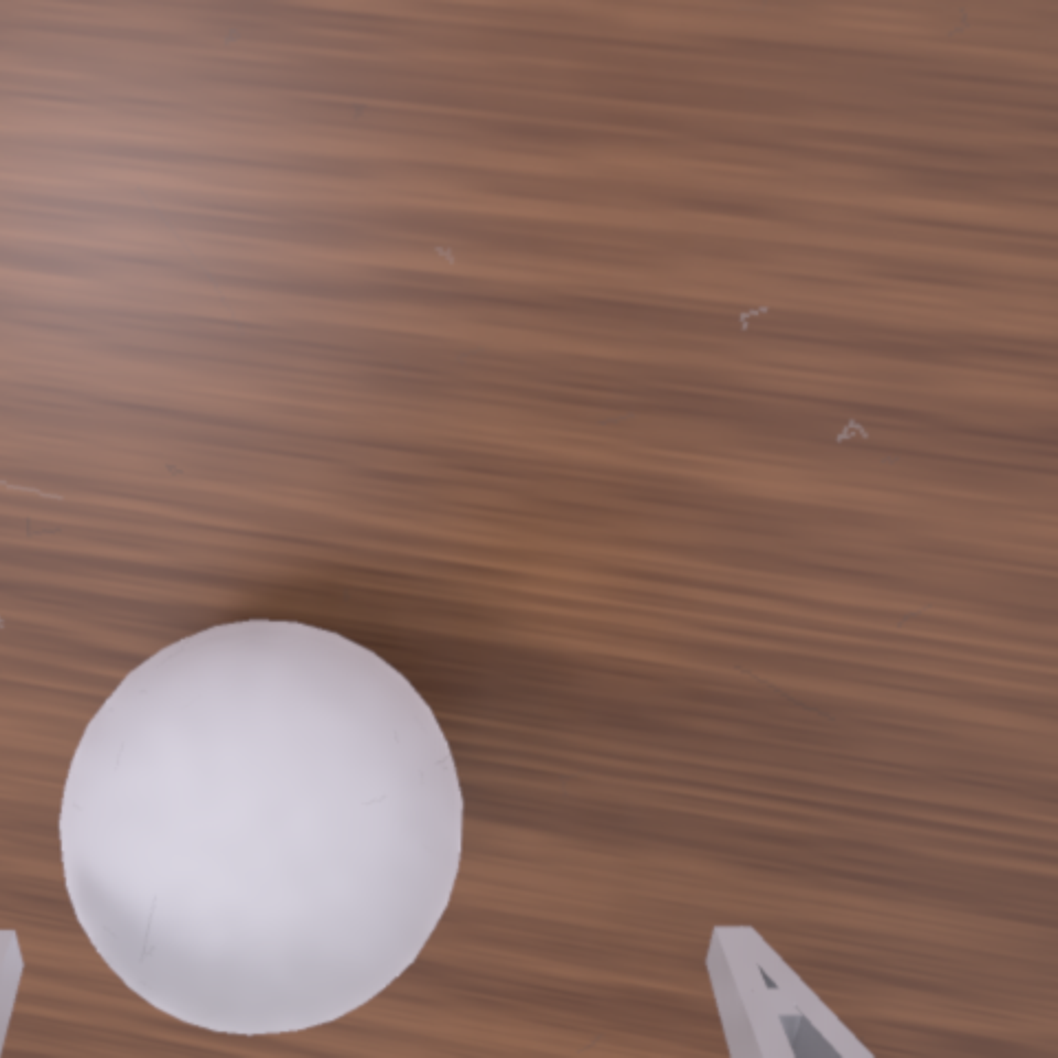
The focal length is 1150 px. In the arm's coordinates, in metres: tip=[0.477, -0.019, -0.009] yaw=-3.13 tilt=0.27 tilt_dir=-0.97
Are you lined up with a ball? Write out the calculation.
Ball: pixel (261, 827)
Going straight down, the gripper lands at: (371, 918)
Error right in the image ~ -0.013 m
Error up in the image ~ 0.014 m
Image right, in the arm's axes = (cos(yaw), sin(yaw)) = (cos(-3.13), sin(-3.13)) = (-1.000, -0.012)
Image up, in the arm's axes = (-sin(yaw), cos(yaw)) = (0.012, -1.000)
Move = error right * image right + error up * image up = -0.013 * (-1.000, -0.012) + 0.014 * (0.012, -1.000) = (0.013, -0.014) m
New position = tip + move = (0.477, -0.019) + (0.013, -0.014) = (0.490, -0.033) m
Length of the move = sqrt(0.013**2 + (-0.014)**2) = 0.019 m
Lined up (within 0.02 m)? 0.019 < 0.02, so yes
